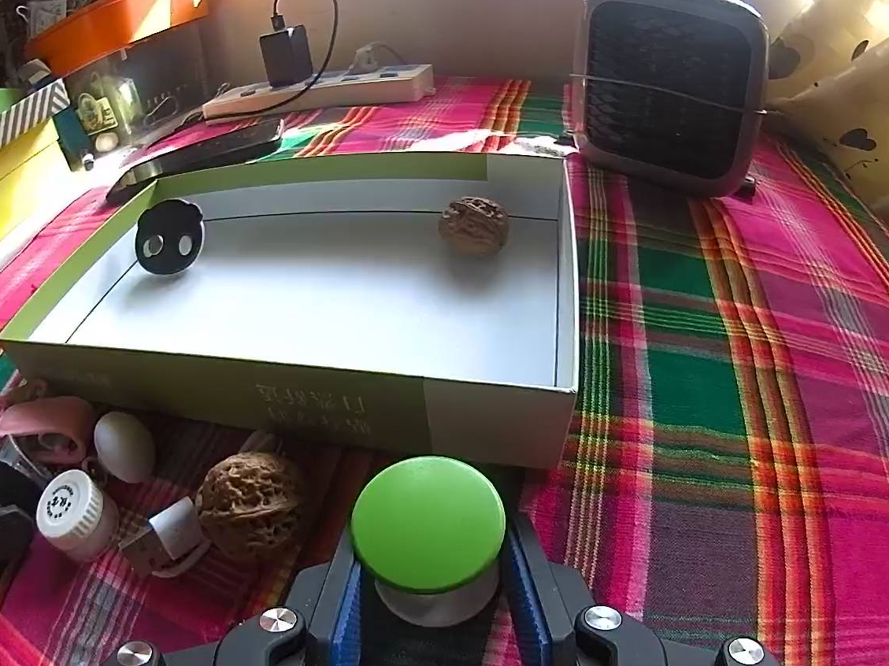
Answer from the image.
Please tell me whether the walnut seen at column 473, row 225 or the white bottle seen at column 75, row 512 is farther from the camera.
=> The walnut
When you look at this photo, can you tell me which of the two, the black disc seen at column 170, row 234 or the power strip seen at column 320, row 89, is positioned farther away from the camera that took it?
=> The power strip
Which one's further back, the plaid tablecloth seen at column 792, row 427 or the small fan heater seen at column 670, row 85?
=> The small fan heater
